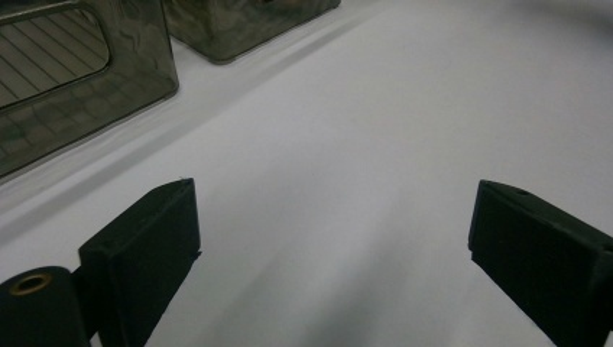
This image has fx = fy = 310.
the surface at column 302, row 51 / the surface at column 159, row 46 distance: 11 centimeters
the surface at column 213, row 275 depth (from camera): 13 centimeters
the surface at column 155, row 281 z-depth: 7 centimeters
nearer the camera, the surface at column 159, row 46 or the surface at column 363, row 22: the surface at column 159, row 46
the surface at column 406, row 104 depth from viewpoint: 21 centimeters
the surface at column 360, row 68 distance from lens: 23 centimeters
